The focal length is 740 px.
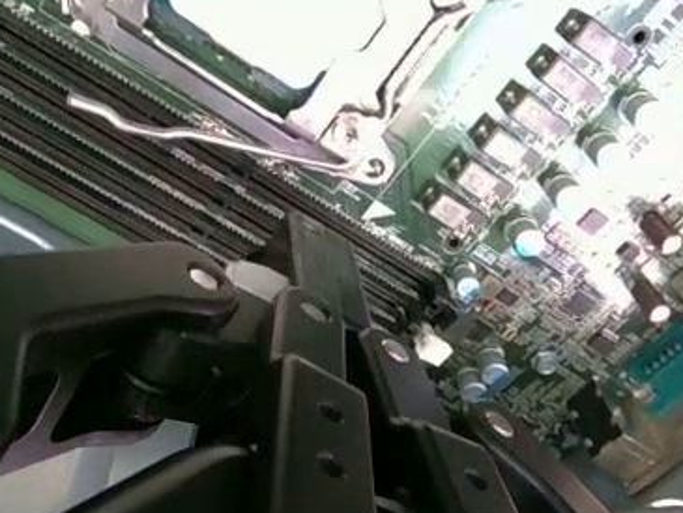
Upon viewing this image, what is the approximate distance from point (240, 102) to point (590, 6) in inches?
3.34

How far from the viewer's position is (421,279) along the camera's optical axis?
0.213 meters

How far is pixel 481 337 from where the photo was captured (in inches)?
9.01

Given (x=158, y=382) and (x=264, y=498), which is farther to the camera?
(x=158, y=382)

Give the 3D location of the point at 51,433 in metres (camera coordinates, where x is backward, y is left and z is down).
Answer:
(-0.097, 0.040, 0.024)

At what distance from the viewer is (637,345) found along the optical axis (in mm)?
234

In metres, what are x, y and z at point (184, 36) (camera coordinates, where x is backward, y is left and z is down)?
(-0.175, 0.037, -0.052)

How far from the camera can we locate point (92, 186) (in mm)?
195

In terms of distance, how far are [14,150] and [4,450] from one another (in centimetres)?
13.6

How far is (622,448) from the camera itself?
22.1cm

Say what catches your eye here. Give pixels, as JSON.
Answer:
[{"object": "thin wire lever", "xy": [189, 131]}]

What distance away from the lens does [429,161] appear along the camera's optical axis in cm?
20.0

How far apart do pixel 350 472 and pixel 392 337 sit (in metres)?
0.051

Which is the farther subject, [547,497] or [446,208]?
[446,208]

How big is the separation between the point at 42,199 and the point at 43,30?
0.146 feet

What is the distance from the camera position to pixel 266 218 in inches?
7.95

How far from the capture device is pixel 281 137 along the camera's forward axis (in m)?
0.192

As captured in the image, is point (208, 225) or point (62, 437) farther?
point (208, 225)
